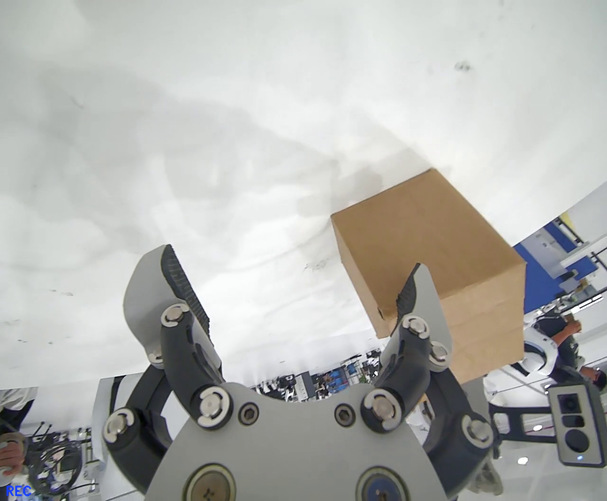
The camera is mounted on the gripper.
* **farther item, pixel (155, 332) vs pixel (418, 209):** pixel (418, 209)
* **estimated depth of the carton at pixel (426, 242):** 13.3 cm
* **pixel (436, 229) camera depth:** 13.4 cm
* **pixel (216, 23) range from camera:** 6.6 cm
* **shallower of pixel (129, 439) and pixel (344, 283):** pixel (129, 439)
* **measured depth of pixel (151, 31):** 6.3 cm
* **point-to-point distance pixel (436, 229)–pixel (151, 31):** 15.6 cm
